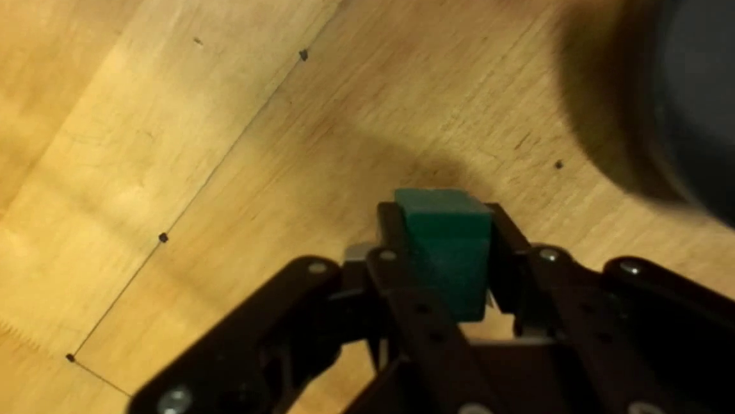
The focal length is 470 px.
I'm wondering how far the green cube at pixel (451, 256) is from the spot at pixel (199, 252).
16.0 cm
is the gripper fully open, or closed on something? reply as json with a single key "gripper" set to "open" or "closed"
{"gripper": "closed"}
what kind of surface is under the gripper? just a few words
a light wooden surface
What's the distance to the spot at pixel (17, 6) from the camera position?
23.5 cm
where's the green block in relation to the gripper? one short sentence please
the green block is between the gripper's fingers.
The spot at pixel (32, 364) closer than the spot at pixel (42, 73)? Answer yes or no.
no
Depth order question: does the green cube at pixel (451, 256) come after the spot at pixel (513, 362) going away from the camera? Answer yes or no.
yes
